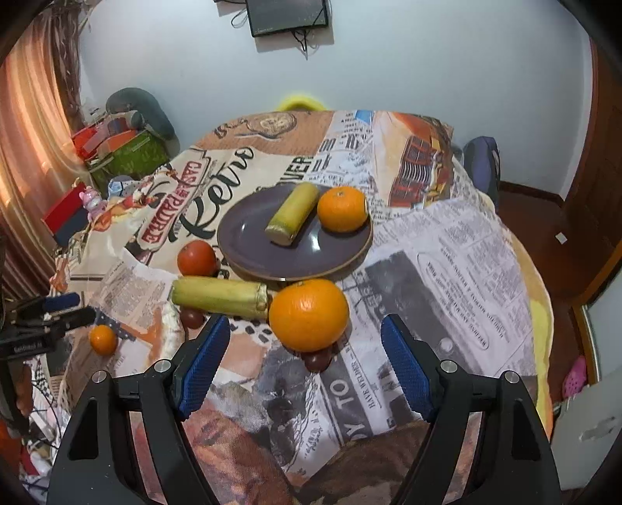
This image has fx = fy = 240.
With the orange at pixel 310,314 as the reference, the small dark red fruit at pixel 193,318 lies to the left in the picture.
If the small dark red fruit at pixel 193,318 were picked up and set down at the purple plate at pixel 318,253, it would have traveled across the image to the right.
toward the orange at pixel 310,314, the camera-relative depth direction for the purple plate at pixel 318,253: closer
